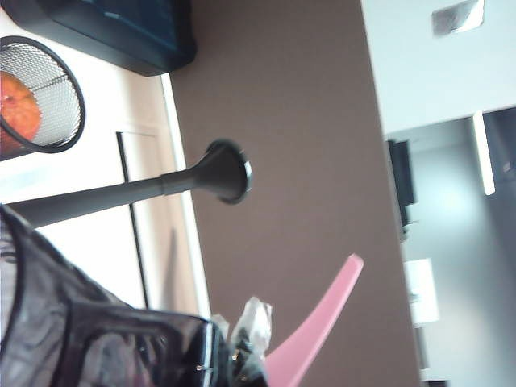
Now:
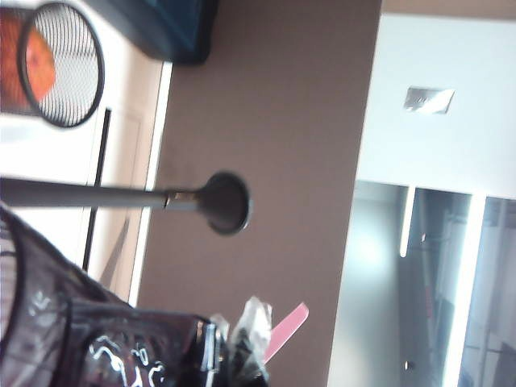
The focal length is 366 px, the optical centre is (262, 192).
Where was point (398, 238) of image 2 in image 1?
[479, 177]
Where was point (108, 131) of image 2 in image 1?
[125, 151]
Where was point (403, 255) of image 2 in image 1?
[490, 192]
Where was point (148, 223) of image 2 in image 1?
[195, 228]
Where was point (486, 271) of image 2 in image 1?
out of view
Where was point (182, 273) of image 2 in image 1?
[240, 265]
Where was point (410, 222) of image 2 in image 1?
[488, 155]
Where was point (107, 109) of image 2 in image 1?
[117, 131]
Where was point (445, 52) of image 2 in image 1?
out of view
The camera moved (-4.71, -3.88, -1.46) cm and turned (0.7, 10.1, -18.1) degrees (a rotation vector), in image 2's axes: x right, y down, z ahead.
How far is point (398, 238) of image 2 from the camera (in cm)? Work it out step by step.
Same point in image 1: (479, 177)
Lens distortion: small
Without the rotation = (479, 177) rotated by (-0.7, -10.1, 18.1) degrees = (394, 236)
Parallax in x = 394 - 398 = -4 px, too small to triangulate
Estimated depth ~ 438.2 cm
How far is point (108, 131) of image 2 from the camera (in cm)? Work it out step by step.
Same point in image 1: (125, 151)
Lens distortion: small
Without the rotation = (125, 151) rotated by (-0.7, -10.1, 18.1) degrees = (68, 98)
Parallax in x = 68 - 108 = -40 px
Pixels from centre = 68 - 262 = -194 px
Depth = (focal length * move right - pixels from centre * move ahead) / parallax = (366 * (-4.71) - (-194) * (-1.46)) / (-40) = (-1723.86 - 283.24) / (-40) = -2007.1 / (-40) = 50.2 cm
